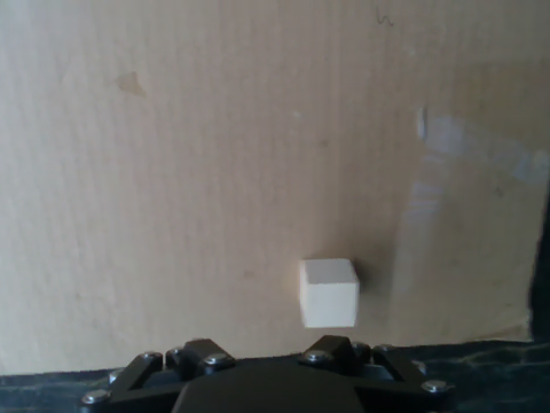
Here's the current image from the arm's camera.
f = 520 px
Operator: What's the grasp width for the block (centimetres)?
Robot: 3.4cm
